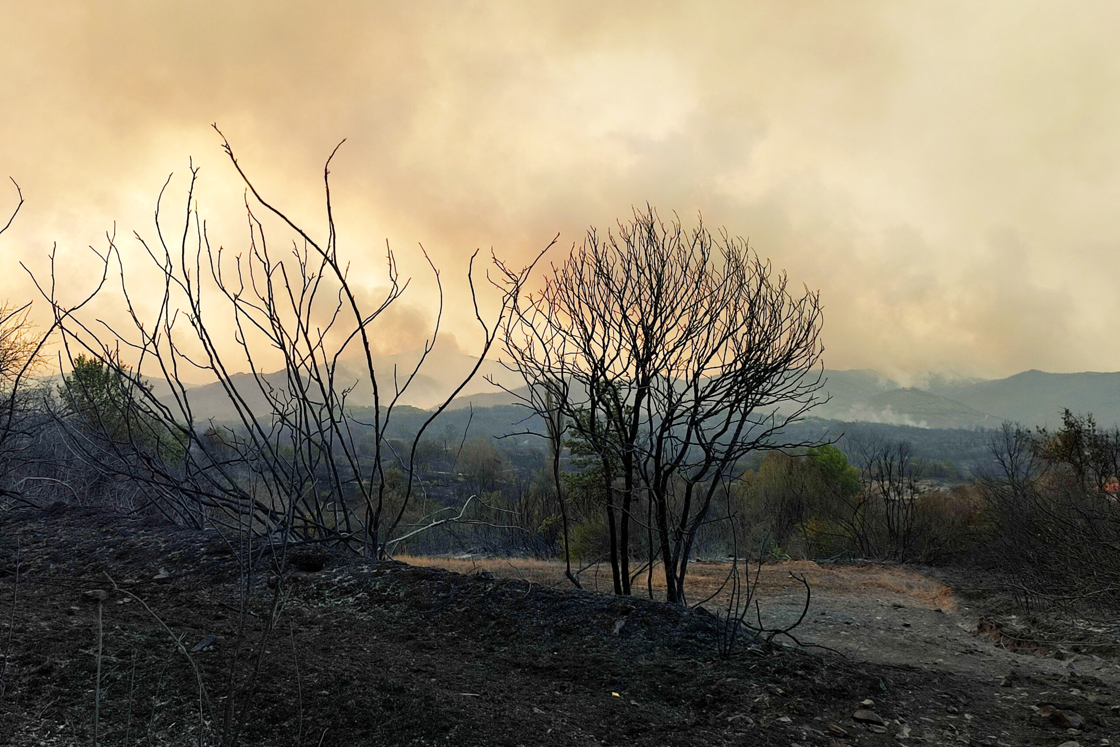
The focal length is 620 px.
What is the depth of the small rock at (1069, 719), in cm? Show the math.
Endpoints: (1049, 714), (1085, 723)
True size ≈ 19.3 cm
Size in pixels = √((1085 - 1049)² + (723 - 714)²) = 37 px
Distance from the camera = focal length × true size / size in pixels = 620 × 19.3 / 37 = 323.4 cm
